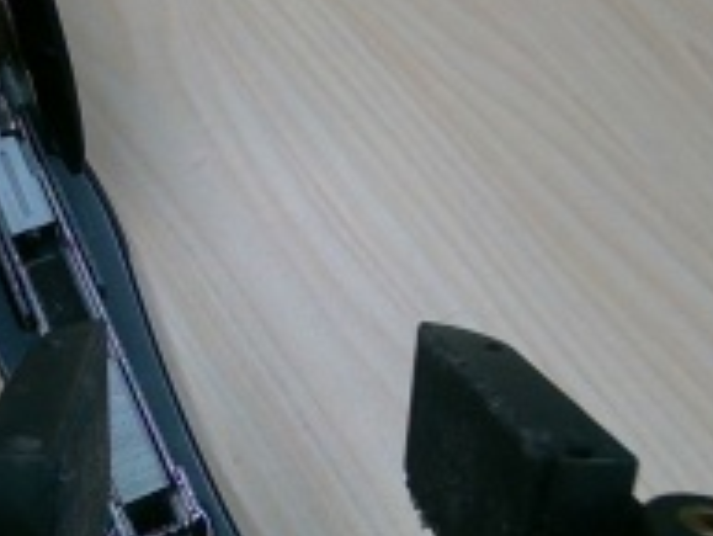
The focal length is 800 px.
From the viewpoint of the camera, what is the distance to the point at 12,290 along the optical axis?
0.657 ft

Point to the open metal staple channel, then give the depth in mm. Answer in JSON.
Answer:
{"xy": [27, 242], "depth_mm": 199}

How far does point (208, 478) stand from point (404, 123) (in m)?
0.14

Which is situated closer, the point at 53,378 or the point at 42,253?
the point at 53,378

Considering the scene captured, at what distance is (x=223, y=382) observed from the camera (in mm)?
231

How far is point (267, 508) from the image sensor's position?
0.22 m

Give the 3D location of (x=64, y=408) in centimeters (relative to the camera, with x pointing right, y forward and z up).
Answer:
(-2.9, 7.7, -1.4)

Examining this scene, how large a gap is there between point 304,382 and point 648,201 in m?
0.14

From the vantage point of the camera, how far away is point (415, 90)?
29.5cm

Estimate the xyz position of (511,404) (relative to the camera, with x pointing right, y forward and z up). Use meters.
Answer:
(0.015, 0.085, -0.014)

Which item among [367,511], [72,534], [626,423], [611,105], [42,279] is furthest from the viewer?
[611,105]

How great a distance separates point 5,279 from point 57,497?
0.487ft

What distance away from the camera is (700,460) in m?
0.26

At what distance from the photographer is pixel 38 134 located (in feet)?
0.68

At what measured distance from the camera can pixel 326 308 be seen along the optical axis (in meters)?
0.25

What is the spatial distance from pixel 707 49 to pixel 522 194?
102 millimetres

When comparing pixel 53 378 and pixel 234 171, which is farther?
pixel 234 171

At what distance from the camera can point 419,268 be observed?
263 mm
